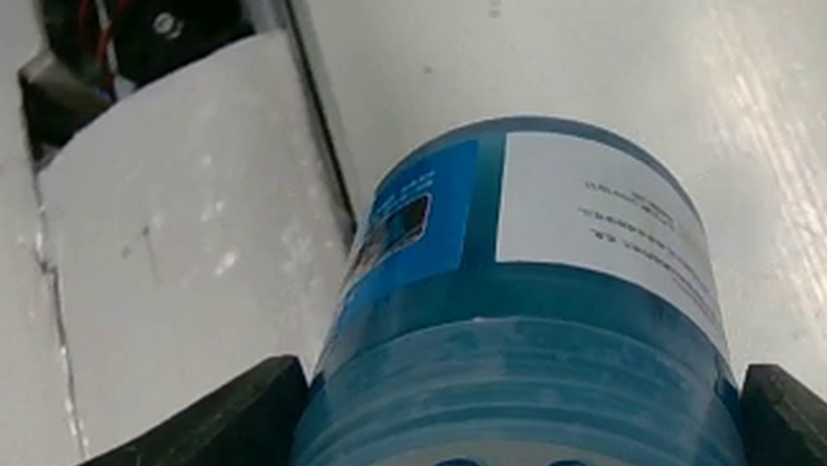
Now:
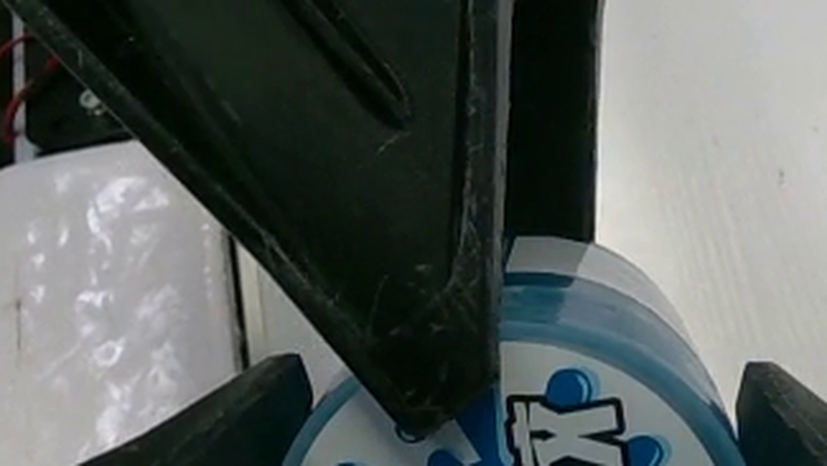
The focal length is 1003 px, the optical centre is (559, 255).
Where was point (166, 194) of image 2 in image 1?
[250, 99]
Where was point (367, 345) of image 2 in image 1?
moved
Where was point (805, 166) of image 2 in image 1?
out of view
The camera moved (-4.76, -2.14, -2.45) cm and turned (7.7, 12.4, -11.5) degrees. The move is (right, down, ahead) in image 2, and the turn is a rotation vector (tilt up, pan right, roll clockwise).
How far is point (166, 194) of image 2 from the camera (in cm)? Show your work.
In image 1: (250, 99)
Lens distortion: small
Without the rotation = (250, 99) rotated by (-7.7, -12.4, 11.5) degrees = (28, 141)
Shift in x = 28 - 166 = -138 px
Pixels from centre = 28 - 559 = -531 px
Depth = (focal length * move right - pixels from centre * move ahead) / shift = (1003 * (-4.76) - (-531) * (-2.45)) / (-138) = (-4774.28 - 1300.95) / (-138) = -6075.23 / (-138) = 44.0 cm
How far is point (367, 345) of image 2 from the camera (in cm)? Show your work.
In image 1: it moved, so can't triangulate
Depth by eye ~ 11.4 cm
